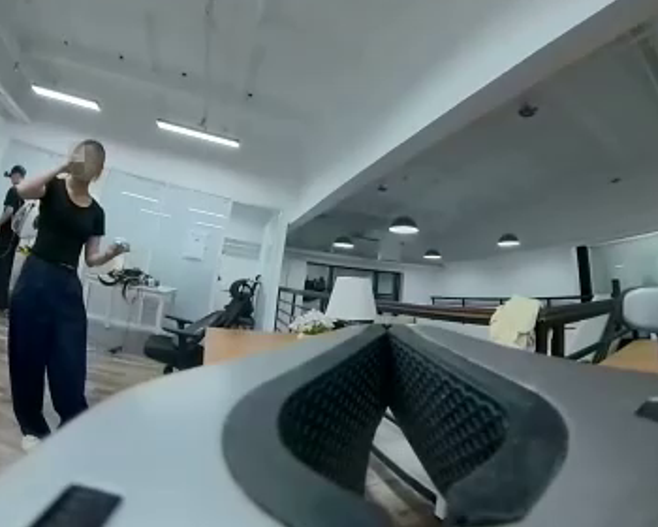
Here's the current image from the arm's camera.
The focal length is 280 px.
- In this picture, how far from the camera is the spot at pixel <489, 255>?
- 20.5 feet
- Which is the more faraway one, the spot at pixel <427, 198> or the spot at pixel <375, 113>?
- the spot at pixel <427, 198>
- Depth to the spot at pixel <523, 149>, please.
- 10.1 feet
